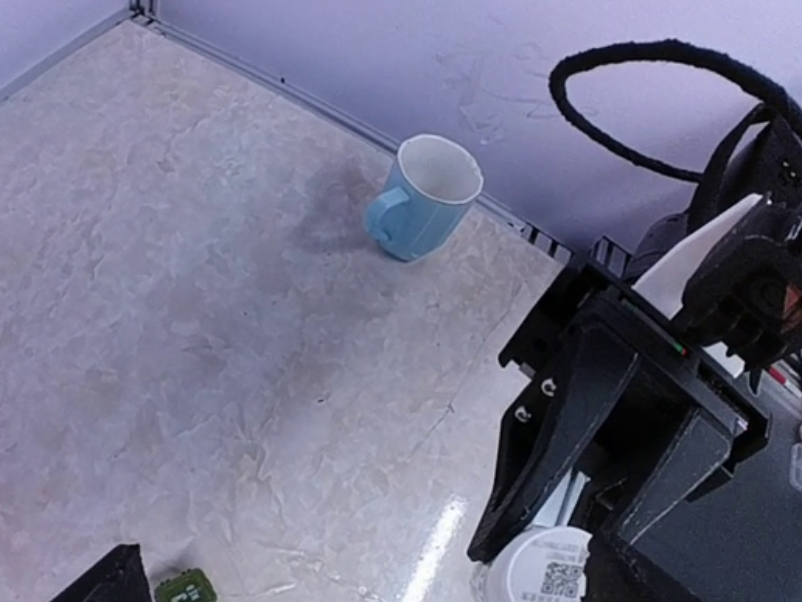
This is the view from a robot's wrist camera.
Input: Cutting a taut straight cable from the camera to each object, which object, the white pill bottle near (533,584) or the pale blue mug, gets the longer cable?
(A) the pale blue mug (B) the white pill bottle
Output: (A)
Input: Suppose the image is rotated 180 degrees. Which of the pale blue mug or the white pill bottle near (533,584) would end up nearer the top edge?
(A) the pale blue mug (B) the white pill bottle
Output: (B)
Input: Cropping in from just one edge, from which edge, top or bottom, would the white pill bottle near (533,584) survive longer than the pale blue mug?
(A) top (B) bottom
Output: (A)
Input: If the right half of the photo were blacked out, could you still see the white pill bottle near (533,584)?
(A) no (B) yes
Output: (A)
